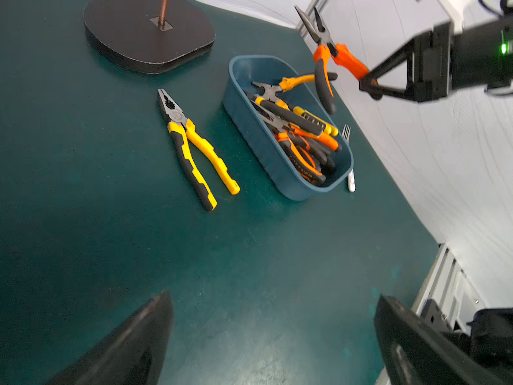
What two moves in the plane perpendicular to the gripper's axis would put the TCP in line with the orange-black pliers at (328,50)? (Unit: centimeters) 7.0 centimeters right; 10.9 centimeters up
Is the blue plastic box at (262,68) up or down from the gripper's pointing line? up
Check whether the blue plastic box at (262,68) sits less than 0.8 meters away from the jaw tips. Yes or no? yes
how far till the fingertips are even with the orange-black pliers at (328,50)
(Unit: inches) 10.3 inches
